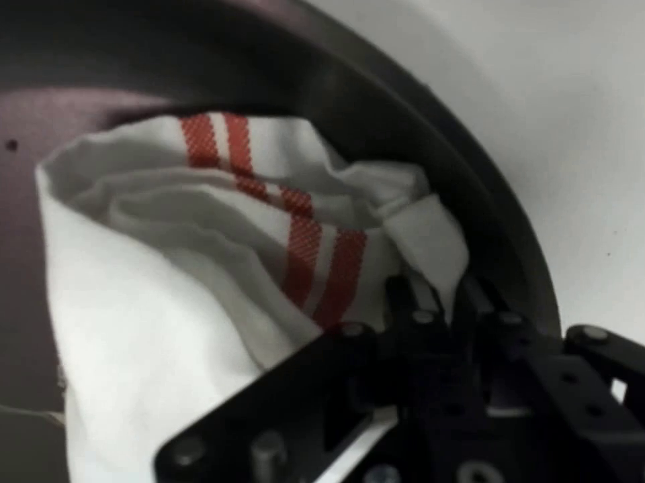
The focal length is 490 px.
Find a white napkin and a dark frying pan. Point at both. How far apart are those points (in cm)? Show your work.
White napkin: at (228, 239), depth ~ 16.2 cm
Dark frying pan: at (39, 71), depth ~ 15.2 cm
Difference in the image plane ~ 7.6 cm
Depth difference = 16.2 - 15.2 = 1.0 cm
Total distance = sqrt(difference in the image plane**2 + depth difference**2) = sqrt(7.6**2 + 1.0**2) = 7.7 cm
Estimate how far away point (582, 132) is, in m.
0.190
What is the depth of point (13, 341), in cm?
19.2
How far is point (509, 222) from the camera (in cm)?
15.5
